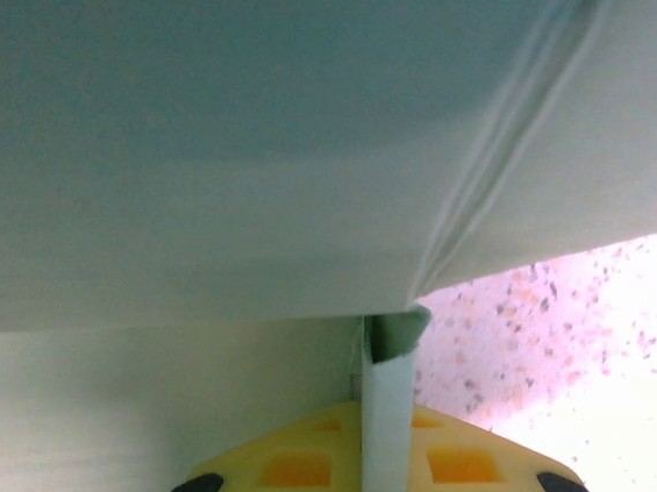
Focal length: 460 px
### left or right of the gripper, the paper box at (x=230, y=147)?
left

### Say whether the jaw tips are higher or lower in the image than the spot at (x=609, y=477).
higher

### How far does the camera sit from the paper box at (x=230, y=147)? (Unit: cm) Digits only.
7.7

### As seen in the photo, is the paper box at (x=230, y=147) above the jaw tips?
yes

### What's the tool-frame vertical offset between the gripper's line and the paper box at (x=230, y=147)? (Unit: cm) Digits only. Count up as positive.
+5.5

